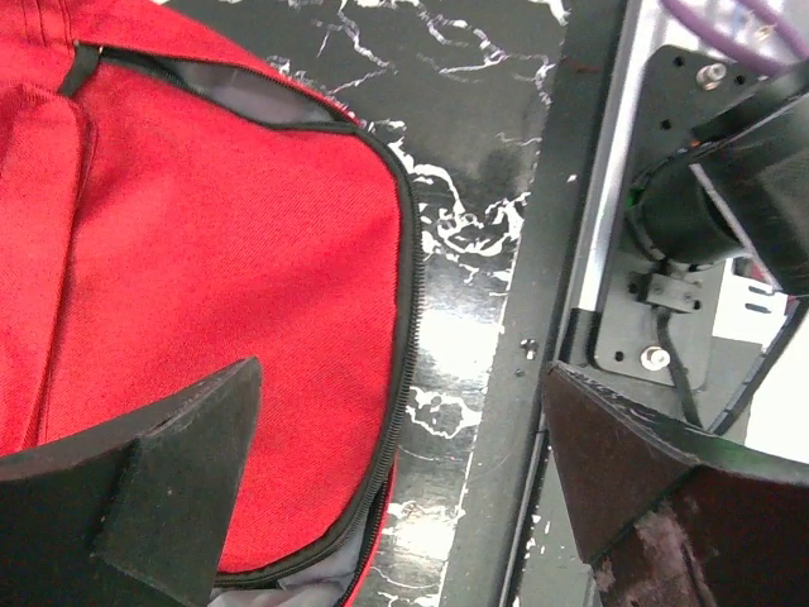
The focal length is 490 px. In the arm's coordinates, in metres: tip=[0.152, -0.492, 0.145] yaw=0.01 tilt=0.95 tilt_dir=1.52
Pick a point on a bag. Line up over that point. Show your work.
Bag: at (204, 218)
Going straight down, the gripper lands at: (387, 364)
Error right in the picture ≈ -0.087 m
Error up in the picture ≈ 0.068 m
Picture right, in the arm's axes = (cos(yaw), sin(yaw)) = (cos(0.01), sin(0.01)) = (1.000, 0.010)
Picture up, in the arm's axes = (-sin(yaw), cos(yaw)) = (-0.010, 1.000)
Move = error right × picture right + error up × picture up = -0.087 × (1.000, 0.010) + 0.068 × (-0.010, 1.000) = (-0.088, 0.067) m
Goal = tip + move = (0.152, -0.492) + (-0.088, 0.067) = (0.064, -0.425) m
Length of the move = √((-0.088)² + 0.067²) = 0.111 m
Lined up to begin with (within 0.02 m)? 0.111 ≥ 0.02, so no
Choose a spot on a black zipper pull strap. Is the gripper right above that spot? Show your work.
Black zipper pull strap: at (85, 60)
Going straight down, the gripper lands at: (387, 364)
Error right in the picture ≈ -0.153 m
Error up in the picture ≈ 0.150 m
Picture right, in the arm's axes = (cos(yaw), sin(yaw)) = (cos(0.01), sin(0.01)) = (1.000, 0.010)
Picture up, in the arm's axes = (-sin(yaw), cos(yaw)) = (-0.010, 1.000)
Move = error right × picture right + error up × picture up = -0.153 × (1.000, 0.010) + 0.150 × (-0.010, 1.000) = (-0.154, 0.148) m
Goal = tip + move = (0.152, -0.492) + (-0.154, 0.148) = (-0.002, -0.344) m
Length of the move = √((-0.154)² + 0.148²) = 0.214 m
Lined up (within 0.02 m)? 0.214 ≥ 0.02, so no
